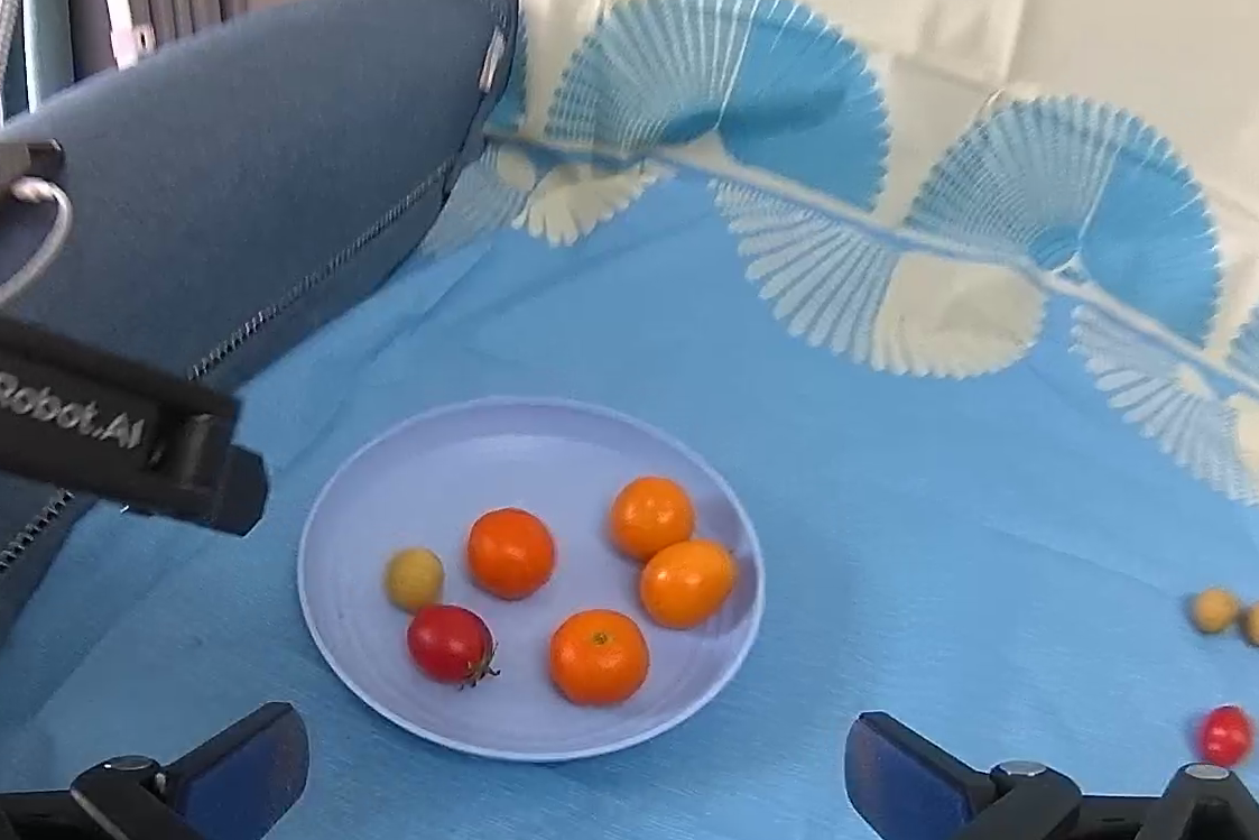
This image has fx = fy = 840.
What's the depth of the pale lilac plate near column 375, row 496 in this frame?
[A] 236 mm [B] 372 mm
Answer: [B]
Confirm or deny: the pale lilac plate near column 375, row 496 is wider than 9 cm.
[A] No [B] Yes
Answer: [B]
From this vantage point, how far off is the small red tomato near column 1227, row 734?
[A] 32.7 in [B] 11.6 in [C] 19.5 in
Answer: [B]
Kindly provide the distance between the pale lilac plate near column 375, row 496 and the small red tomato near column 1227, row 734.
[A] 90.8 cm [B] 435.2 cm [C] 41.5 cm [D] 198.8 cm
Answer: [C]
